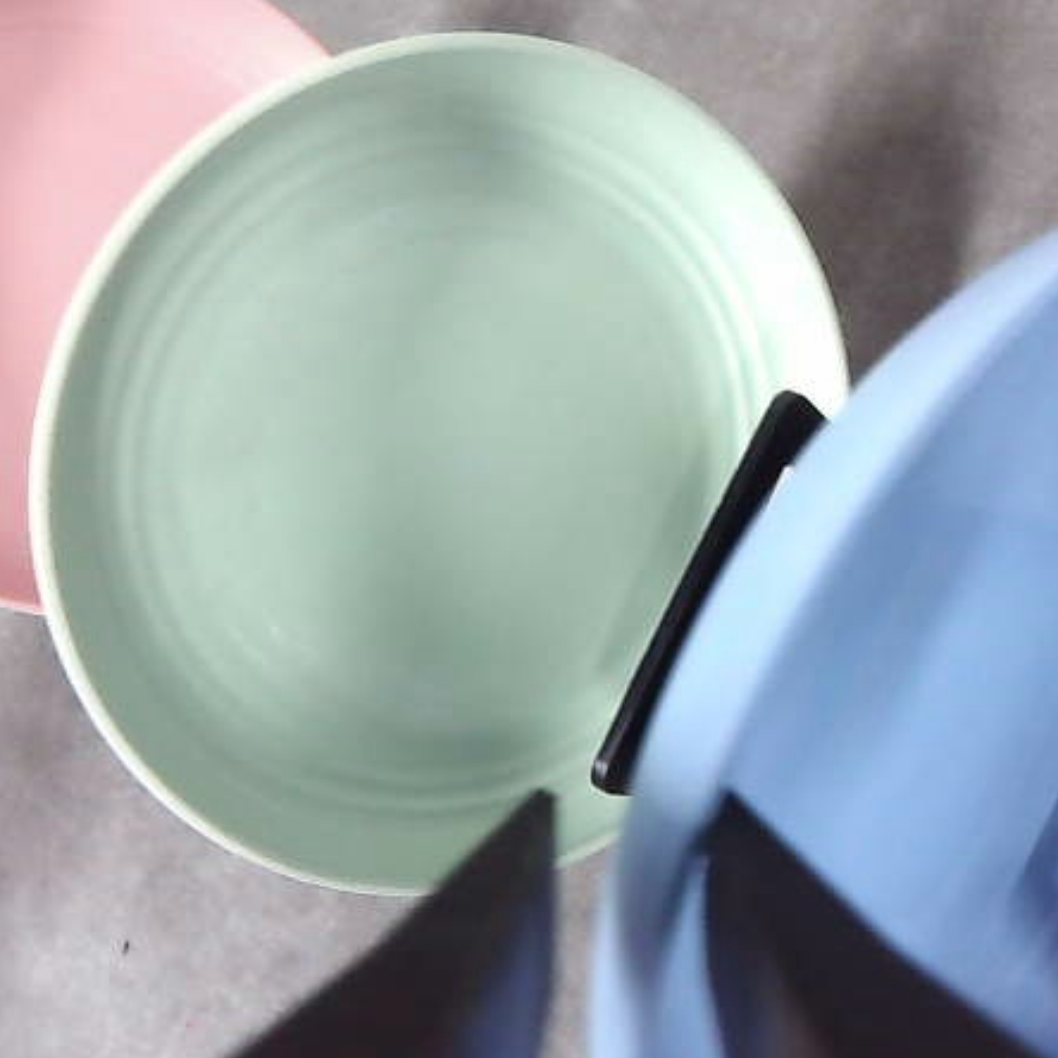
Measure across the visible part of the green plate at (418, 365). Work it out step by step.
Actual span ~ 19.1 cm
Edge pixels: (204, 831), (608, 60)
Apparent span = sqrt((608 - 204)**2 + (831 - 60)**2) = 870 px
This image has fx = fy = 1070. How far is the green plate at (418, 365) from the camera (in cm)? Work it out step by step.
Distance = focal length * actual span / apparent span = 1070 * 19.1 / 870 = 23.5 cm
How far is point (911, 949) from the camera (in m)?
0.19
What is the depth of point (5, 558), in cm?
33.6
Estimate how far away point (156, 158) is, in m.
0.33
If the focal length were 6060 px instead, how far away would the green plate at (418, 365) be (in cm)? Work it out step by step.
Distance = focal length * actual span / apparent span = 6060 * 19.1 / 870 = 133.0 cm
